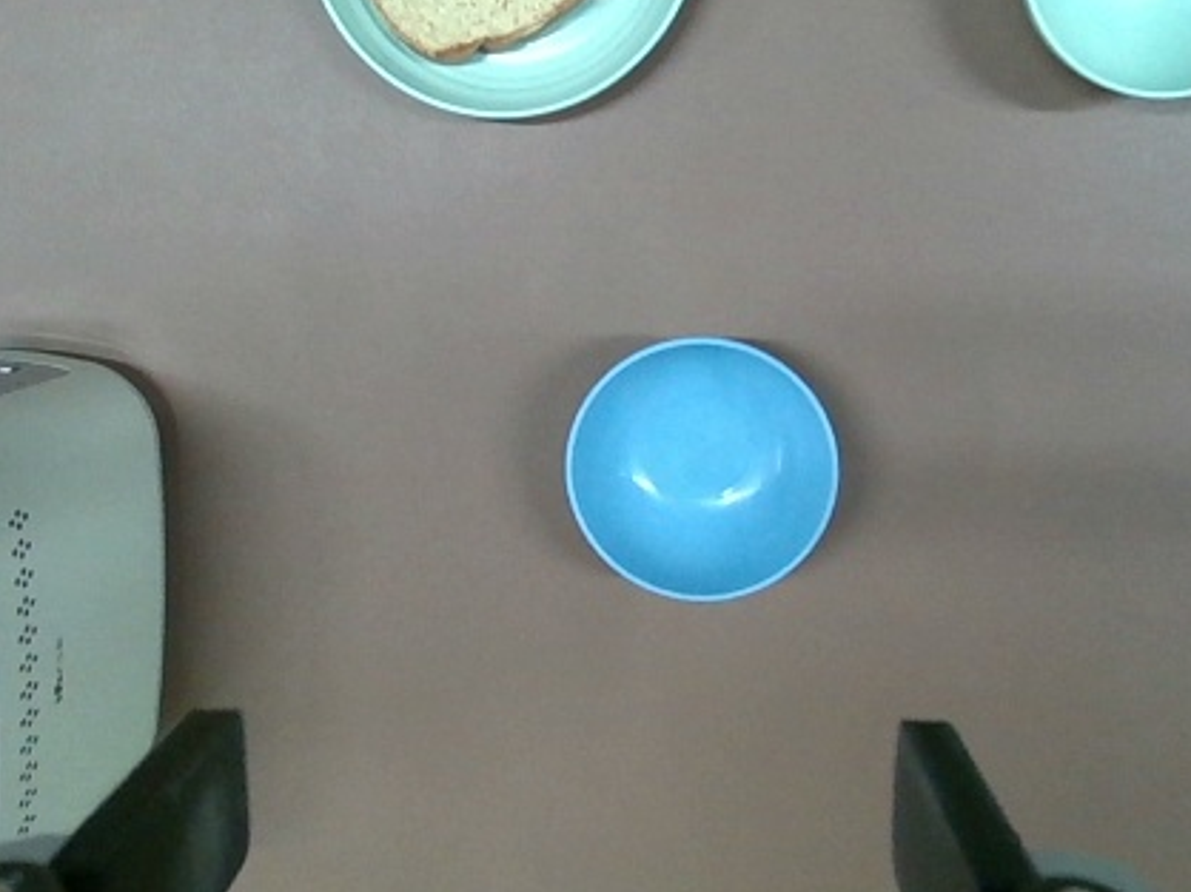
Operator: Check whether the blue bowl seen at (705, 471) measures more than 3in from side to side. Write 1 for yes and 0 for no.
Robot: 1
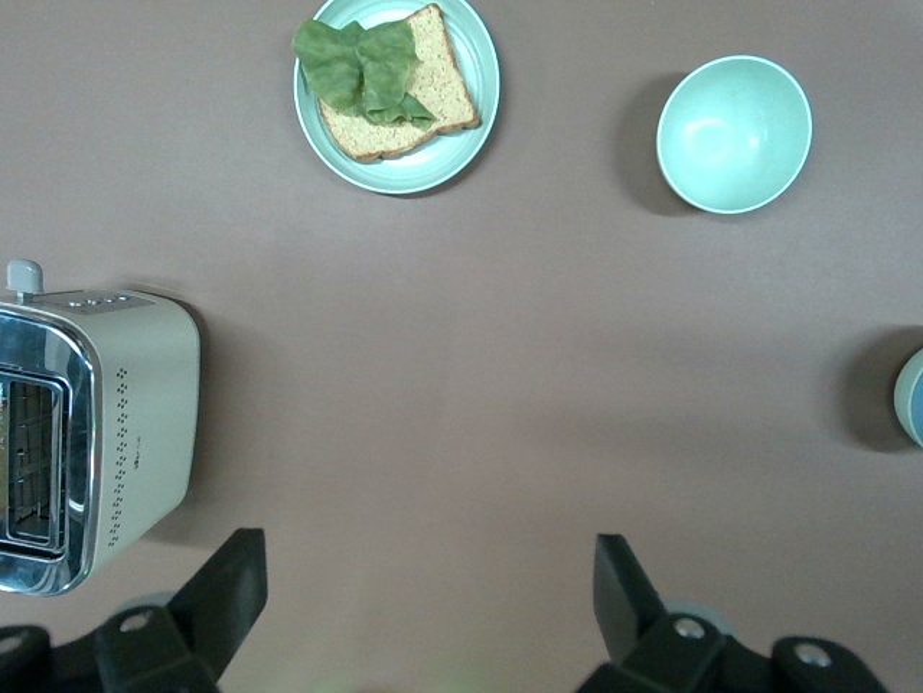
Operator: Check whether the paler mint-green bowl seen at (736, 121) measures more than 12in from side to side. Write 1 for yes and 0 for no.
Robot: 0
